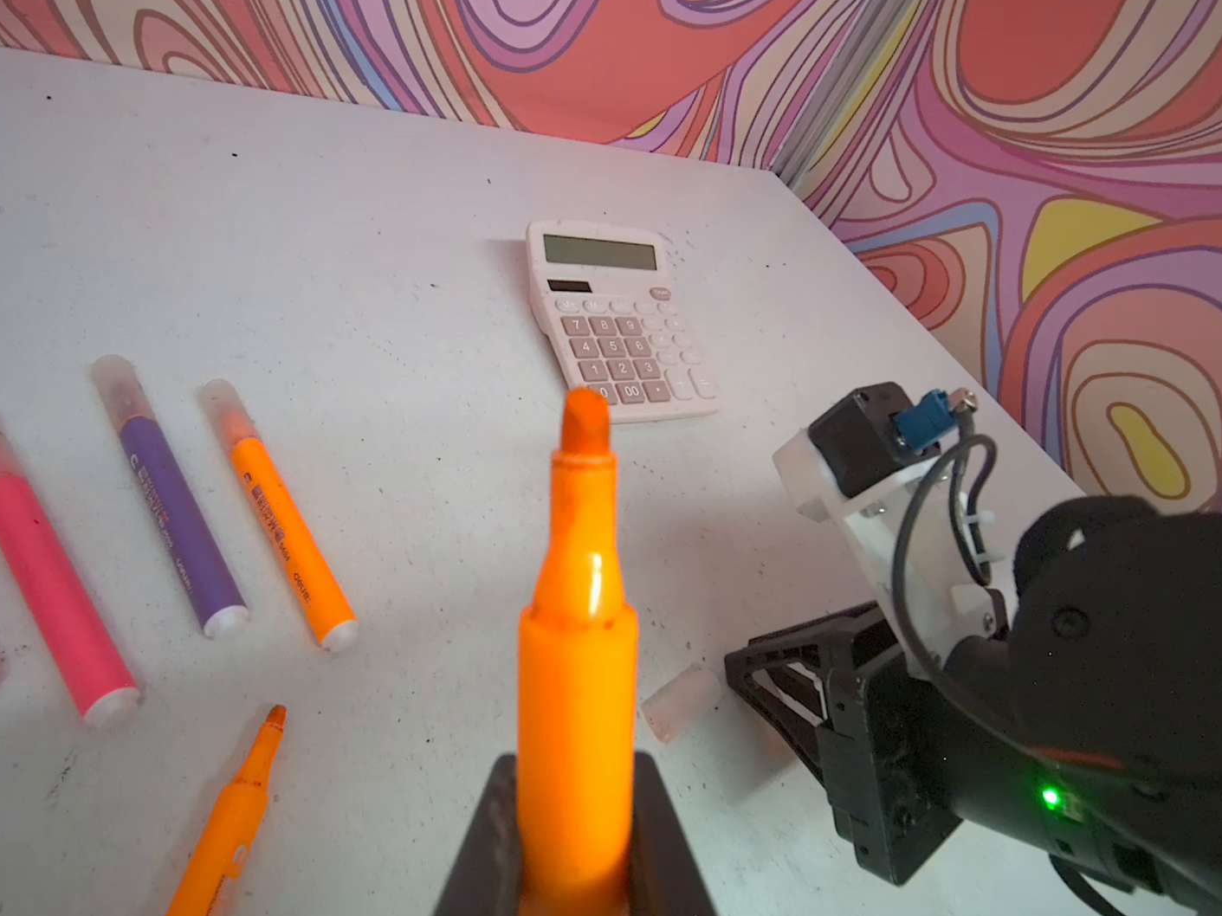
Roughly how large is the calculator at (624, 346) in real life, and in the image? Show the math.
Actual size ≈ 14.8 cm
Edges: (577, 220), (652, 419)
Size in pixels = sqrt((652 - 577)^2 + (419 - 220)^2) = 213 px
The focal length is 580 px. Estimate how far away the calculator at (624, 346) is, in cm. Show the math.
Depth = focal length * actual size / size in pixels = 580 * 14.8 / 213 = 40.3 cm
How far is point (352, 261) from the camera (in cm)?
37.2
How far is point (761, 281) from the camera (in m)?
0.567
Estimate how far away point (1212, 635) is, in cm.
10.3
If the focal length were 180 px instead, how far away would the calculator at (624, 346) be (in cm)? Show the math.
Depth = focal length * actual size / size in pixels = 180 * 14.8 / 213 = 12.5 cm
